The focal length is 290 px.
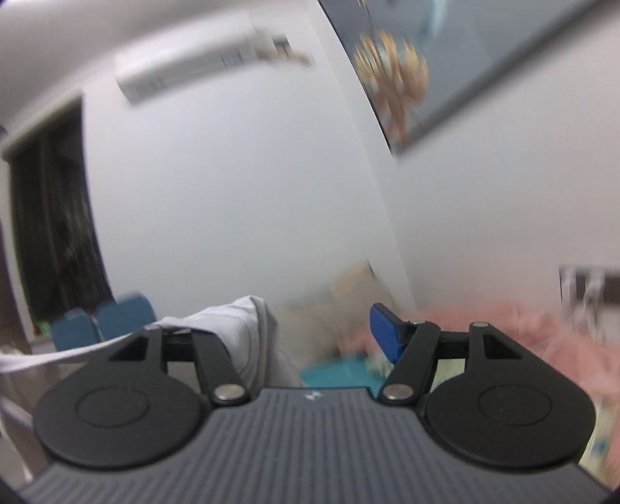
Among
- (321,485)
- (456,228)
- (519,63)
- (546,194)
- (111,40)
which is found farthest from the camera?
(111,40)

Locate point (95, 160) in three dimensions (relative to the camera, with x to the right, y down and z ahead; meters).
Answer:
(-1.283, -0.469, 1.282)

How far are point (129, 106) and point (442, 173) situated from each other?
1698 millimetres

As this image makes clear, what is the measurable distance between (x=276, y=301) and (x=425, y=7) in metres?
1.378

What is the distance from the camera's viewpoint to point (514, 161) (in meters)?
0.599

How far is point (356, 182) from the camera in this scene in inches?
58.57

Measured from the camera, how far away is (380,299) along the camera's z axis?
1289mm

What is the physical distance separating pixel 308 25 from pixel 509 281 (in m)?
1.806

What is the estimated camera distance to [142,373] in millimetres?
56

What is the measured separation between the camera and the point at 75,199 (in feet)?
4.368

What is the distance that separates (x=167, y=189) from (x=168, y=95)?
572 mm

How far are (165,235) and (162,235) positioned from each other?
0.053 ft

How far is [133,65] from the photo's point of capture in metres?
1.148

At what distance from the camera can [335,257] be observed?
145.5 cm

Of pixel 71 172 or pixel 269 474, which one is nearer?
pixel 269 474

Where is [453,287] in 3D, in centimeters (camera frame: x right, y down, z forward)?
(57.3, 19.3, 108.2)

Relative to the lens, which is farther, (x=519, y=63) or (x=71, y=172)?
(x=71, y=172)

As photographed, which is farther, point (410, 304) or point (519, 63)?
point (410, 304)

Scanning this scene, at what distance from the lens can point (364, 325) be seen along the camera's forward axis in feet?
3.936

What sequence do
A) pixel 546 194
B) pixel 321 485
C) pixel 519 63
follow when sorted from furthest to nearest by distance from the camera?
pixel 546 194 > pixel 519 63 > pixel 321 485

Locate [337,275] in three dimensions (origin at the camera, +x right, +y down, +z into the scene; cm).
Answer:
(11.8, 17.3, 145.1)

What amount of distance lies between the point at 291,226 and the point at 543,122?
1.178m

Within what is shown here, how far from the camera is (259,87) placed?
4.712ft
